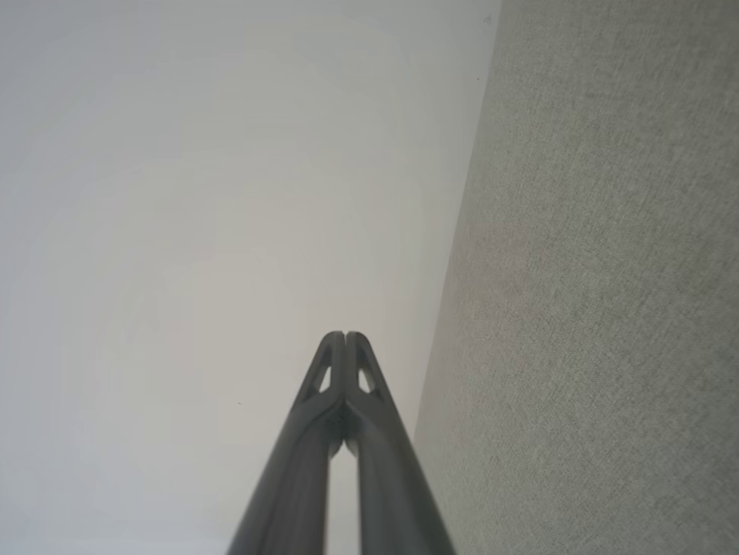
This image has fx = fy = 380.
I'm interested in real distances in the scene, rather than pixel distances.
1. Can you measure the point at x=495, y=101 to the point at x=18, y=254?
652 millimetres
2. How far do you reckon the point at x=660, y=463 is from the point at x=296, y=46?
524 millimetres
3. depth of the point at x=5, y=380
587 millimetres
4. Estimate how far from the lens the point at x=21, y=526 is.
746 millimetres
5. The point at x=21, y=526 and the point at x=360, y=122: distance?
1102 millimetres
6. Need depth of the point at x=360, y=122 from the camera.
519 millimetres
